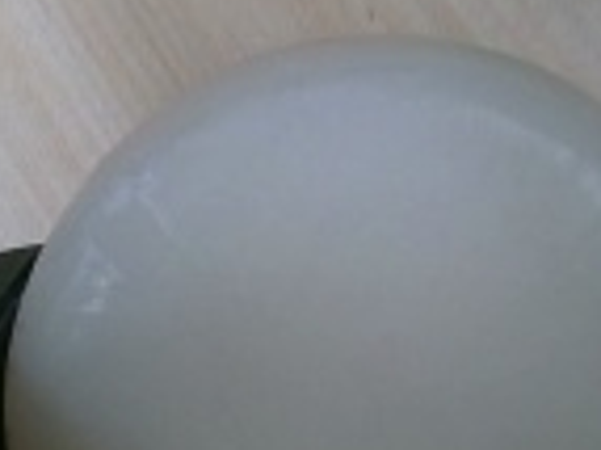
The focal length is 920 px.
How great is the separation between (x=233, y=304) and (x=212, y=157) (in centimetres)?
1.2

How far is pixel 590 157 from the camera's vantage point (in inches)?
2.88

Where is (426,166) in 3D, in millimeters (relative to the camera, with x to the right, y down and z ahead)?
(10, -5, 72)

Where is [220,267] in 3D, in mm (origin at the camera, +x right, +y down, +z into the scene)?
(-6, 3, 72)

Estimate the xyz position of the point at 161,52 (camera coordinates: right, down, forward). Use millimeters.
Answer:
(-23, -29, 151)

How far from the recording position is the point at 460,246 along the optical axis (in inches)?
2.81

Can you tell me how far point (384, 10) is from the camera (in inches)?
5.93

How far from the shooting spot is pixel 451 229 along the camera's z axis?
7.1cm

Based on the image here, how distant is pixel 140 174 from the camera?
0.07 m

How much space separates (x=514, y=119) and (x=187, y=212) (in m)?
0.03

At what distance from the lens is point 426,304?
0.07 meters

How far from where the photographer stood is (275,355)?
0.07m

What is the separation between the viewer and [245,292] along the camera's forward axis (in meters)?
0.07

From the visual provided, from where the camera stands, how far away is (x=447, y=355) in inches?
2.84

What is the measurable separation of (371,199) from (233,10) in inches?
3.45

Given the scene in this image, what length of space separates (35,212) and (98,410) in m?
0.09
